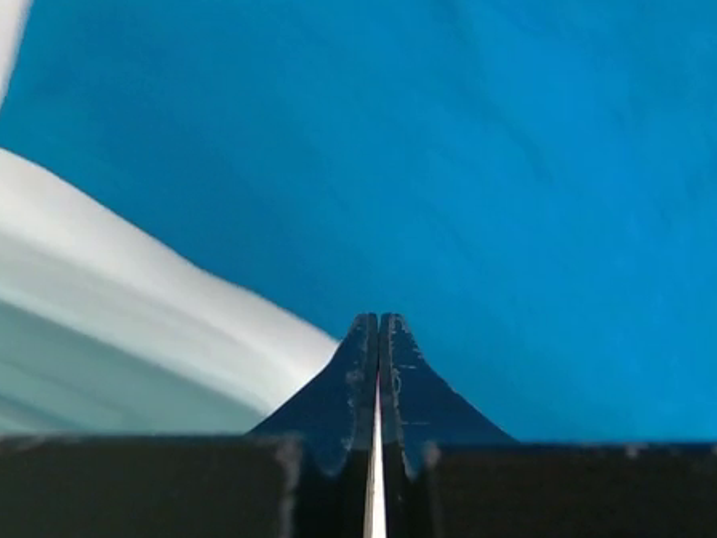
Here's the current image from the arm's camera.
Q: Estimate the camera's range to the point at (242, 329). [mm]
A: 269 millimetres
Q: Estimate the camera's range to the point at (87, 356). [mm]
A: 294 millimetres
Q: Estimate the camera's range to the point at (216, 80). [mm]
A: 212 millimetres
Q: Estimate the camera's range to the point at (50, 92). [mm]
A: 227 millimetres
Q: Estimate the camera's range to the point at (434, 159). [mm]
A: 210 millimetres
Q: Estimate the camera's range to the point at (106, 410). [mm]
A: 308 millimetres
